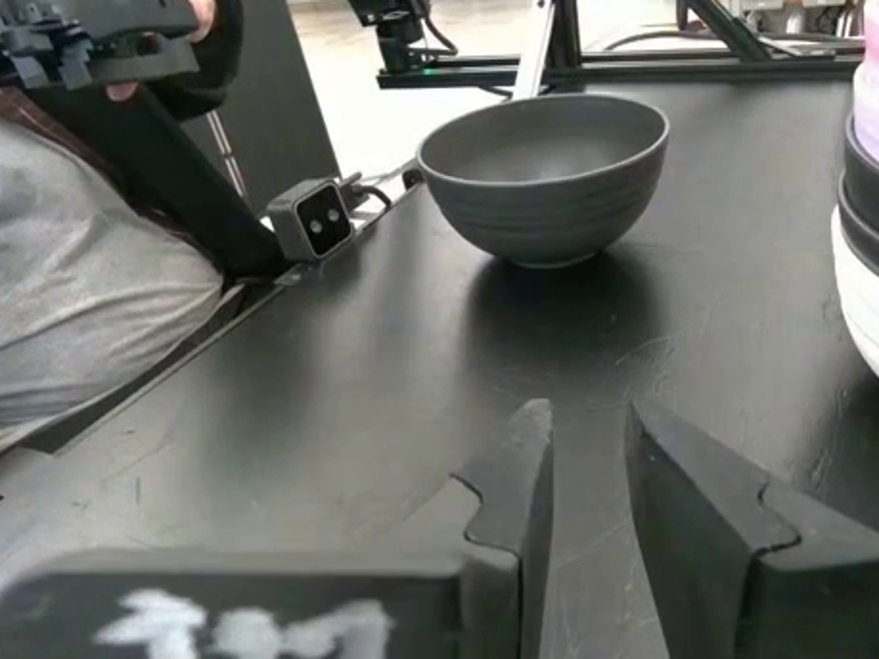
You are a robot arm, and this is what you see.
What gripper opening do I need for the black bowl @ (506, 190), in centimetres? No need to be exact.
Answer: Roughly 12 centimetres.
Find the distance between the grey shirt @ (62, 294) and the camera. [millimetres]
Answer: The camera is 455 millimetres from the grey shirt @ (62, 294).
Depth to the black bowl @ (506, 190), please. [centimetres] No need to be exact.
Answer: Roughly 31 centimetres from the viewpoint.
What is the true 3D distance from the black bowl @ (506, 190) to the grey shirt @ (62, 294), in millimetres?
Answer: Looks like 367 millimetres.
